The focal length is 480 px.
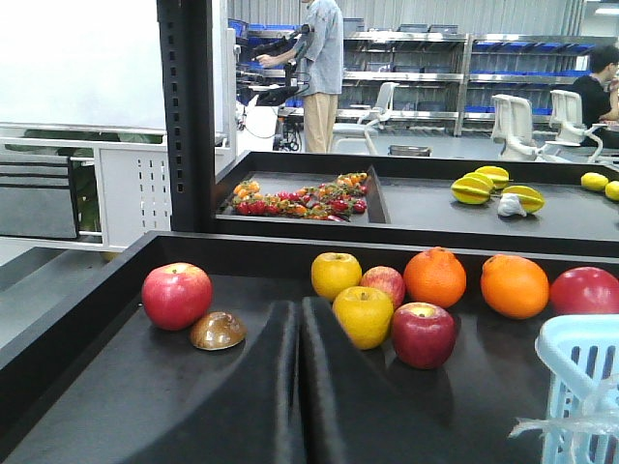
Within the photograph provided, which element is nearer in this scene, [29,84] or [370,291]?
[370,291]

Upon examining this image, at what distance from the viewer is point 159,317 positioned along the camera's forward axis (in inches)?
25.21

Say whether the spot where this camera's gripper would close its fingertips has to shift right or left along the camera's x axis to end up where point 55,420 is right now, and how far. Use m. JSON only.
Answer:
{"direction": "left", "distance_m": 0.248}

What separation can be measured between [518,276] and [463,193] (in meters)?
0.641

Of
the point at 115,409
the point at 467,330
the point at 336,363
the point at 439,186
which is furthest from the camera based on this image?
the point at 439,186

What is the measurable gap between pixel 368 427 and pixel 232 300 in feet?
2.337

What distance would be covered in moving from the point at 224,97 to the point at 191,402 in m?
1.112

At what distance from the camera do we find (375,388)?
0.079m

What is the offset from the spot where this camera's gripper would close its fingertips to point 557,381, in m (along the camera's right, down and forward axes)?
(0.214, 0.103, 0.278)

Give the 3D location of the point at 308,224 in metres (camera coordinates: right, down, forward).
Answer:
(0.020, 0.011, 0.927)

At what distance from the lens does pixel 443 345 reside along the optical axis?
23.10 inches

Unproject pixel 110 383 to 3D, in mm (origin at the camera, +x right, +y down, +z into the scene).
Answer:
(-215, 188, 554)

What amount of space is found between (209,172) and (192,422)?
0.838 meters

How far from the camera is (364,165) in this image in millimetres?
1587

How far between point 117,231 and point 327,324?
1831mm

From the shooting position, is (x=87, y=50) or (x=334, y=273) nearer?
(x=334, y=273)

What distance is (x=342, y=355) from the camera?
0.089 meters

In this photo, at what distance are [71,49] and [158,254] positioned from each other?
1.165 meters

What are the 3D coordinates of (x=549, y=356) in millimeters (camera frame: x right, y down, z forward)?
(202, 109, 386)

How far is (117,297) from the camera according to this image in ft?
2.278

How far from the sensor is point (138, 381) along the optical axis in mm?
558

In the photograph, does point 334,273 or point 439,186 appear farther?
point 439,186

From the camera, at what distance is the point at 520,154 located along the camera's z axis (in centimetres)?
286.4

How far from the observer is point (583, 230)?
1.131m

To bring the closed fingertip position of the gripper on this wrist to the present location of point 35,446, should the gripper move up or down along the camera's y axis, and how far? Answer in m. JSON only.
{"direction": "down", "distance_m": 0.185}

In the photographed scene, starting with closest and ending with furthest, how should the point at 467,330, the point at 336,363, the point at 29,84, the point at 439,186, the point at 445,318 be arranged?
the point at 336,363, the point at 445,318, the point at 467,330, the point at 439,186, the point at 29,84

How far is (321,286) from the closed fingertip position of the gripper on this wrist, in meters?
0.637
